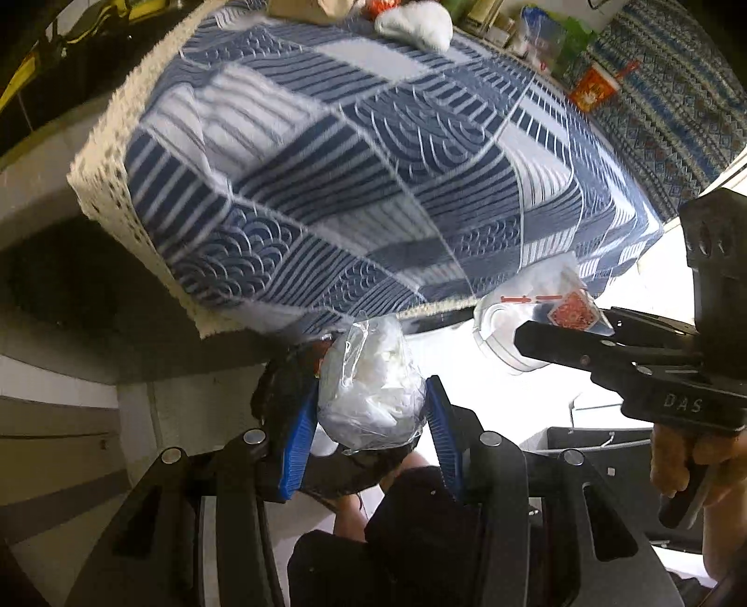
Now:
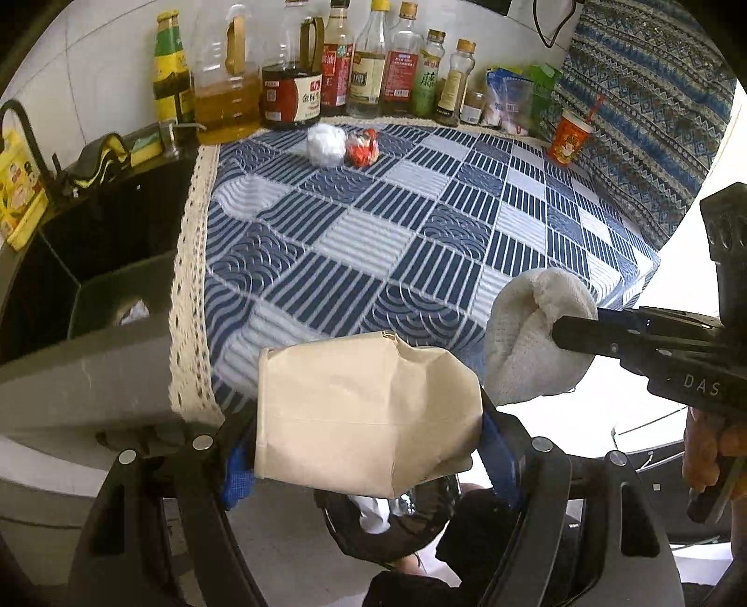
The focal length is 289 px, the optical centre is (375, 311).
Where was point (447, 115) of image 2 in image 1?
[475, 26]
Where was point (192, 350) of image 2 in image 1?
[123, 112]
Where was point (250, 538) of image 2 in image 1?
hidden
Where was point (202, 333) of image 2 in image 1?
[145, 94]
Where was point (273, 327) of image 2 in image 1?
[238, 84]
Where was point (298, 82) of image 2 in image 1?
out of view
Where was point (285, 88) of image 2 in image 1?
out of view
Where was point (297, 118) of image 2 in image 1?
out of view
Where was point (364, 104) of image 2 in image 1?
out of view
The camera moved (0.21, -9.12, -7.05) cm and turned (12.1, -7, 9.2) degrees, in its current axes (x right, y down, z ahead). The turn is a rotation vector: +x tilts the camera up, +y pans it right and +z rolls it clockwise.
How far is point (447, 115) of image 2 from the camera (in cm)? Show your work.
Match in image 1: (475, 26)
Lens distortion: too large to triangulate
Estimated depth ≈ 45.7 cm
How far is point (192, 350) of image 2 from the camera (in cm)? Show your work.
Match in image 1: (123, 112)
Lens distortion: too large to triangulate
Estimated depth ≈ 18.1 cm
